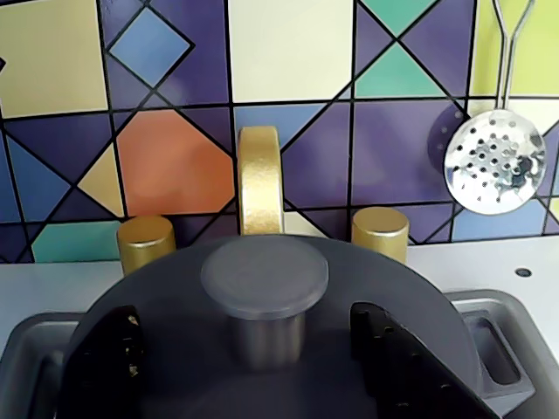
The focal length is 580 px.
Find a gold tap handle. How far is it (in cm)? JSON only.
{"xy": [146, 245], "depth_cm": 26.8}
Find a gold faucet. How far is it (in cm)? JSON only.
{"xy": [259, 178], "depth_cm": 21.7}
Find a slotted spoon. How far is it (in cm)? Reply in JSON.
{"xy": [494, 161], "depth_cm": 28.2}
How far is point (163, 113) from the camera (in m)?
0.276
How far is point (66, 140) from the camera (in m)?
0.280
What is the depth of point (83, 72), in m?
0.264
